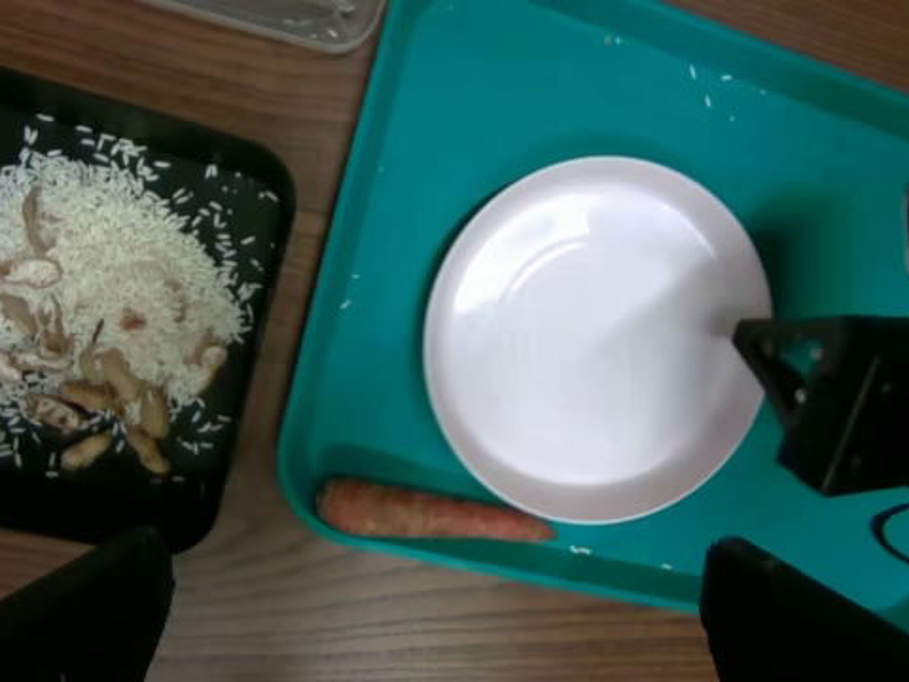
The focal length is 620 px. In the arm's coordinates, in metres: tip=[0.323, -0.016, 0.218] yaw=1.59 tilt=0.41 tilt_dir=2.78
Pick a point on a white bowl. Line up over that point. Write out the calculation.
White bowl: pixel (595, 391)
Spot straight below the gripper: (368, 376)
Offset right in the image: about 0.122 m
Offset up in the image: about -0.009 m
Image right, in the arm's axes = (cos(yaw), sin(yaw)) = (cos(1.59), sin(1.59)) = (-0.019, 1.000)
Image up, in the arm's axes = (-sin(yaw), cos(yaw)) = (-1.000, -0.019)
Move = offset right * image right + offset up * image up = 0.122 * (-0.019, 1.000) + (-0.009) * (-1.000, -0.019) = (0.007, 0.122) m
Goal = tip + move = (0.323, -0.016) + (0.007, 0.122) = (0.330, 0.106) m
Length of the move = sqrt(0.007^2 + 0.122^2) = 0.122 m
Lined up before moving (within 0.02 m)? 0.122 >= 0.02, so no
